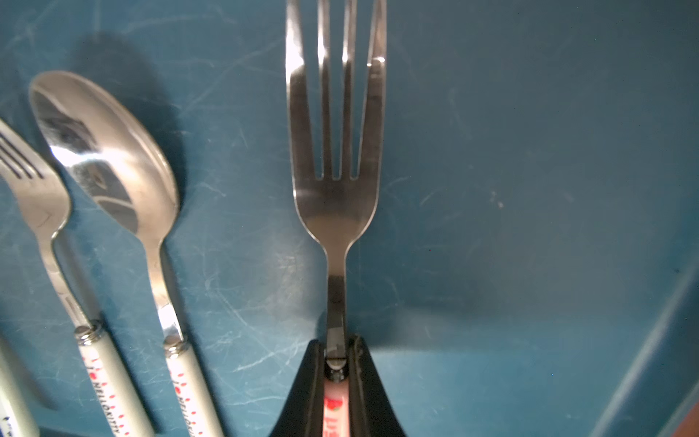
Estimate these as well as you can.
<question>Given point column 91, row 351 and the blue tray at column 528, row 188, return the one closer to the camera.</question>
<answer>blue tray at column 528, row 188</answer>
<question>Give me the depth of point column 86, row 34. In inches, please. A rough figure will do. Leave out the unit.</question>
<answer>3</answer>
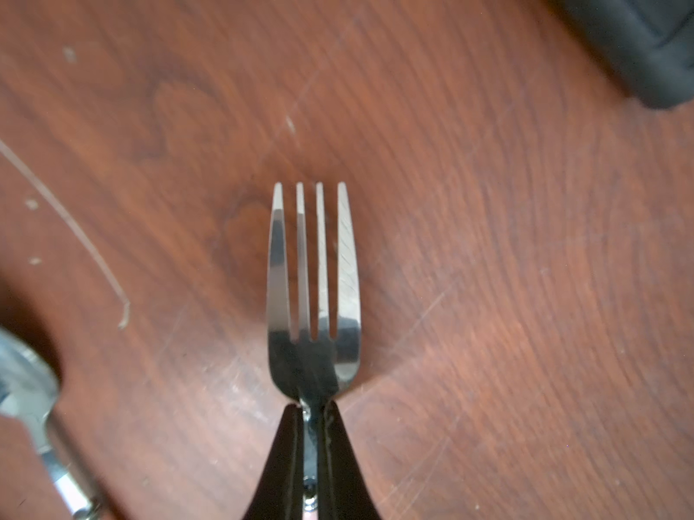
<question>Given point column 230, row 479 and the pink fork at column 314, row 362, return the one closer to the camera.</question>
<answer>pink fork at column 314, row 362</answer>
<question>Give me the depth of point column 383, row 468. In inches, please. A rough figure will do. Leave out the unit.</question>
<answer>4</answer>
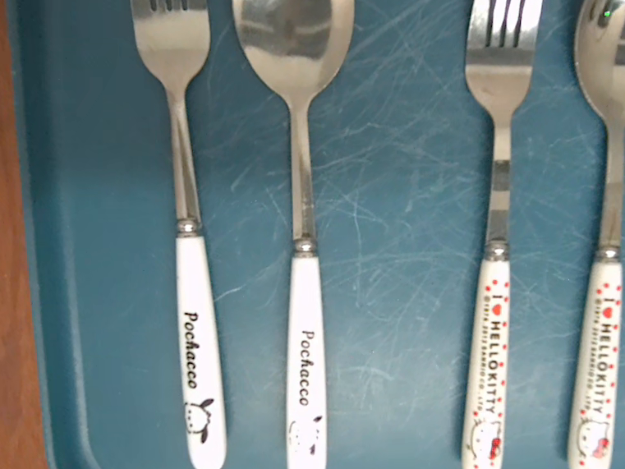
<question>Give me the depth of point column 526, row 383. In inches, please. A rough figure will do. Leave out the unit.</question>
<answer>8</answer>
